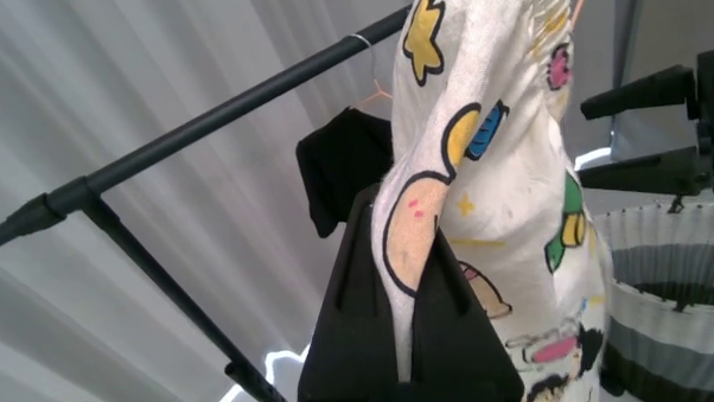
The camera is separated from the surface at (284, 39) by 101 centimetres.
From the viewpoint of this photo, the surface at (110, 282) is 110 centimetres away.
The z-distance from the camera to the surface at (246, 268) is 129 centimetres.
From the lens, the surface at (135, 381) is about 127 centimetres away.
